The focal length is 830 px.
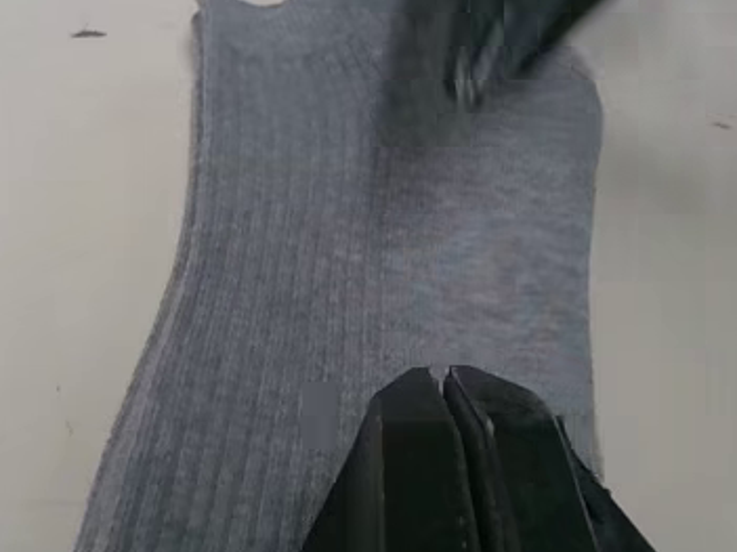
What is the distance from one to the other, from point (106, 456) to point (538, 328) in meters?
0.078

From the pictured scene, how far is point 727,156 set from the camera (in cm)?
19.9

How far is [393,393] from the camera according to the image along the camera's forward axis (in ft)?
0.282

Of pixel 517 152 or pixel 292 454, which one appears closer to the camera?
pixel 292 454

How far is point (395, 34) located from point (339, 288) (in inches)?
3.03

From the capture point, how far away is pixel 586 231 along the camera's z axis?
0.174 m

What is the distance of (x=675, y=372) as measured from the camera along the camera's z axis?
0.512 feet

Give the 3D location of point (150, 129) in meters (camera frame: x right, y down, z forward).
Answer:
(-0.045, -0.030, 0.174)

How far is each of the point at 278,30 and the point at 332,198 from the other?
0.187 feet

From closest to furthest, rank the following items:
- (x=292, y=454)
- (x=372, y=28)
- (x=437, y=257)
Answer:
(x=292, y=454) → (x=437, y=257) → (x=372, y=28)

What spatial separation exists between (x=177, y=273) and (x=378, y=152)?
0.162 feet

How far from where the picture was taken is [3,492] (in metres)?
0.122

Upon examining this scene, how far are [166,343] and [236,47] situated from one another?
3.23 inches

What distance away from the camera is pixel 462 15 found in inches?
5.28

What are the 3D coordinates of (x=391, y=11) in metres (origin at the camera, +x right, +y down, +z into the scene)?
(0.005, -0.063, 0.201)

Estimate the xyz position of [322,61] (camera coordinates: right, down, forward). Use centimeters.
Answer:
(-1.0, -4.7, 18.7)

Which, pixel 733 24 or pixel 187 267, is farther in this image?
pixel 733 24

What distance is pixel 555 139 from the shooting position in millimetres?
187

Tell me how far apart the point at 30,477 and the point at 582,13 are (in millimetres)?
112

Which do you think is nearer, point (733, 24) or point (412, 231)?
point (412, 231)

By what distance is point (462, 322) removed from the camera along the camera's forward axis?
5.82 inches

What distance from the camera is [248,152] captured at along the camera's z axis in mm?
168

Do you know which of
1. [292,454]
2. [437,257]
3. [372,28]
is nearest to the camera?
[292,454]
